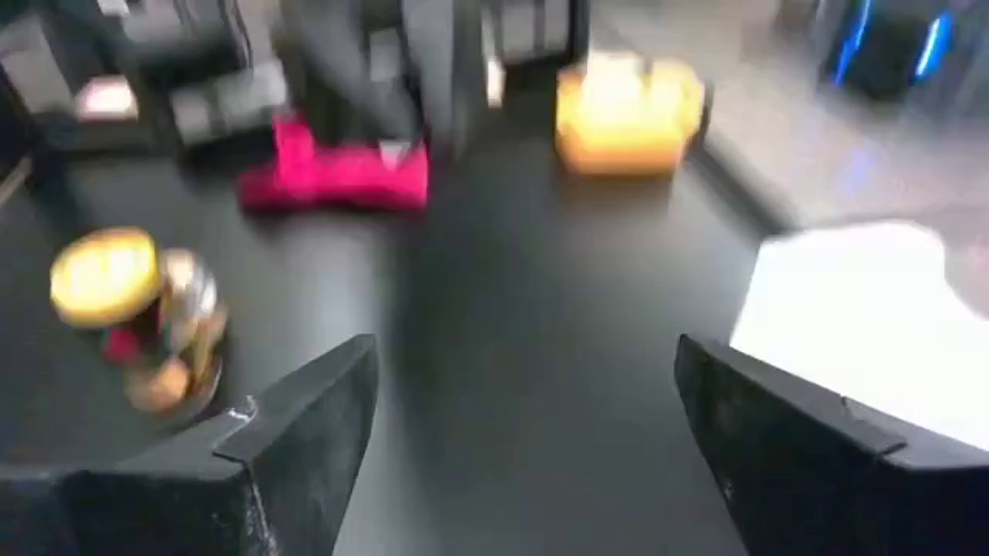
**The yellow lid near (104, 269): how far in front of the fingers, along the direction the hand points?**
14.9 centimetres

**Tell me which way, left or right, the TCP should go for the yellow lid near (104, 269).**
left

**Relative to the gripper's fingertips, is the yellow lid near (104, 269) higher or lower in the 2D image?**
higher

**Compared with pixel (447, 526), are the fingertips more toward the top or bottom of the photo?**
top

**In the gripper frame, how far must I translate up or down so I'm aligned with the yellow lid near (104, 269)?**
3.4 centimetres down

